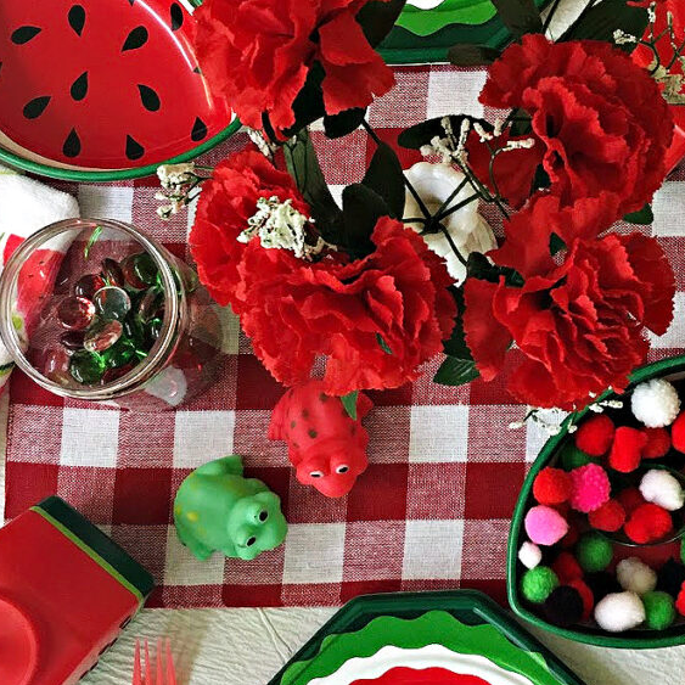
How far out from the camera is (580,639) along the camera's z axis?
2.45 ft

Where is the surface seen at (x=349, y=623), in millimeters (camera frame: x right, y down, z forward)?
(7, 225, 813)

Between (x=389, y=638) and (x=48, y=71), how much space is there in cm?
56

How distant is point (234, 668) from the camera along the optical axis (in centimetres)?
85

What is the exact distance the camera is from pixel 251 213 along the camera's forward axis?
17.4 inches

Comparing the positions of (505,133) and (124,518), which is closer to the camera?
(505,133)

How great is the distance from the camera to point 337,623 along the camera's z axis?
81cm

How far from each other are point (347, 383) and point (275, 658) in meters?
0.48

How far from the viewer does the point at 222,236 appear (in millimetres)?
443

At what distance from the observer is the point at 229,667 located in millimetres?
849

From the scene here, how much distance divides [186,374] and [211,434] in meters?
0.06

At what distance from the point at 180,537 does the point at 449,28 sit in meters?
0.47

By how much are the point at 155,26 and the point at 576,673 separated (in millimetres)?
652

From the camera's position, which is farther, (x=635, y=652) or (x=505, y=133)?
(x=635, y=652)

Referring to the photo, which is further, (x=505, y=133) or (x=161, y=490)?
(x=161, y=490)

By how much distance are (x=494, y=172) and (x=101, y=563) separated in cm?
49

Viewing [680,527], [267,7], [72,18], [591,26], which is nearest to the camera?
[267,7]

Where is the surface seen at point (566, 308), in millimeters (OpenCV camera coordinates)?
(93, -14, 414)

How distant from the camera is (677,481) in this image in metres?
0.75

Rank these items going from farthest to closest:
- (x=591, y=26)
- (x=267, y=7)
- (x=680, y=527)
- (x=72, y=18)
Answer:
(x=72, y=18)
(x=680, y=527)
(x=591, y=26)
(x=267, y=7)

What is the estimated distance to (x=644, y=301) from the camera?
42 cm

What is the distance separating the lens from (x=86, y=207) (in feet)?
2.88

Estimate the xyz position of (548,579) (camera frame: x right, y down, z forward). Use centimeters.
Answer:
(15, 18, 75)
